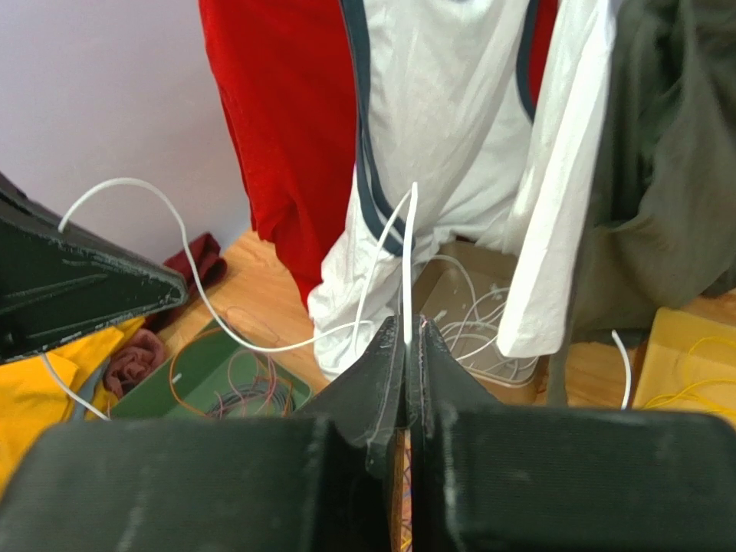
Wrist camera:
Question: Estimate the distance from the camera to the surface at (67,284). In inches, please. Digits only.
Answer: 9.2

Question: Distance of the surface at (236,267) from the lens, in inches? Digits only.
Answer: 33.2

Question: From where this photo was taken, how far away is the surface at (546,309), in inches? Digits only.
Answer: 13.5

Question: Tell me how far into the scene the surface at (244,153) sits, measured from the camera. In inches, please. Digits only.
Answer: 21.1

